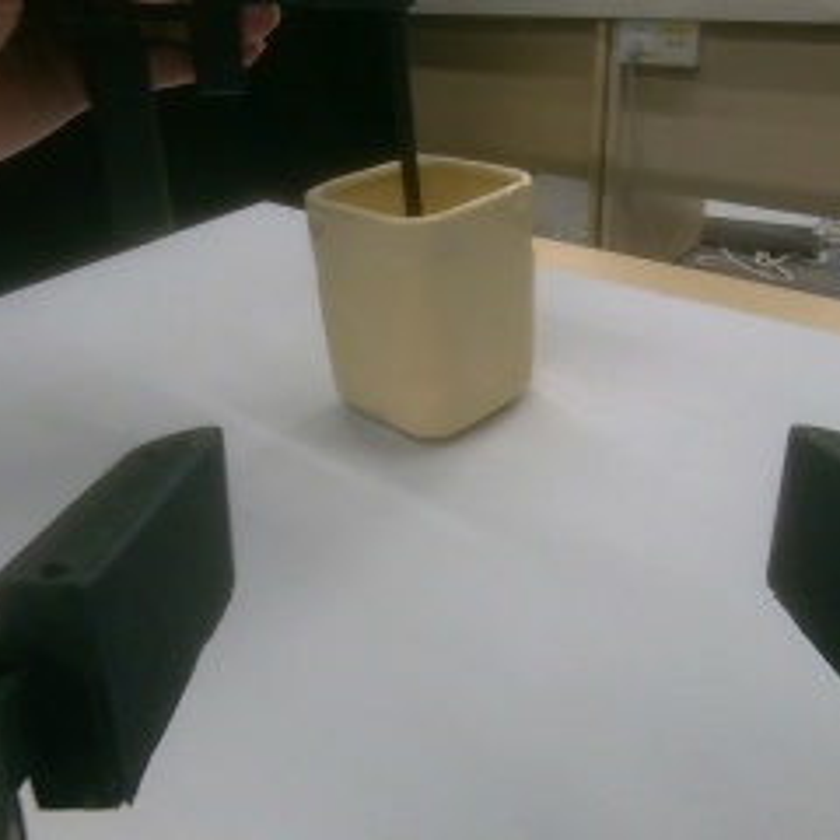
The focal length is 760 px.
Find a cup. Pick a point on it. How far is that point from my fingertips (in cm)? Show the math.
Where the fingertips would meet: at (492, 464), depth: about 11.2 cm
Cup: at (428, 316), depth: about 31.8 cm
Ahead = object depth - fingertip depth = 31.8 - 11.2 = 20.6 cm
Right of the fingertips: about -1.0 cm
Down from the fingertips: about -5.0 cm
Total distance = sqrt(ahead^2 + right^2 + down^2) = sqrt(20.6^2 + (-1.0)^2 + (-5.0)^2) = 21.2 cm
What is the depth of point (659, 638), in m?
0.255
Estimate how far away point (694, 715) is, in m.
0.230
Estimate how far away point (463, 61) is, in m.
1.829
